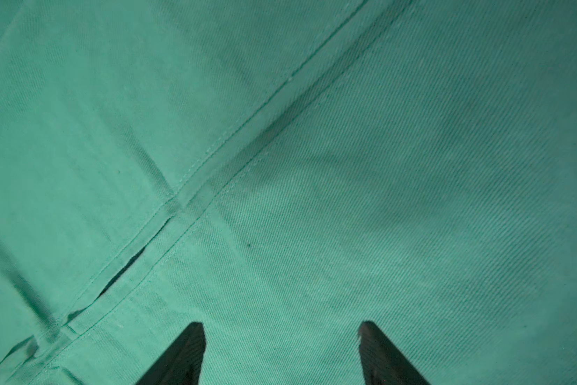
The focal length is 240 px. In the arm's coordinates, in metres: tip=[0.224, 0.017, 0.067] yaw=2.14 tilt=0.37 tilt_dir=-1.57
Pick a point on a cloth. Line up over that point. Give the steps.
Cloth: pixel (336, 163)
Where the gripper would land: (301, 268)
Offset right in the image ~ 0.017 m
Offset up in the image ~ 0.062 m
Image right, in the arm's axes = (cos(yaw), sin(yaw)) = (cos(2.14), sin(2.14)) = (-0.539, 0.842)
Image up, in the arm's axes = (-sin(yaw), cos(yaw)) = (-0.842, -0.539)
Move = offset right * image right + offset up * image up = 0.017 * (-0.539, 0.842) + 0.062 * (-0.842, -0.539) = (-0.061, -0.019) m
Target = tip + move = (0.224, 0.017) + (-0.061, -0.019) = (0.163, -0.002) m
Length of the move = sqrt((-0.061)**2 + (-0.019)**2) = 0.064 m
Lined up already (within 0.02 m)? 0.064 >= 0.02, so no
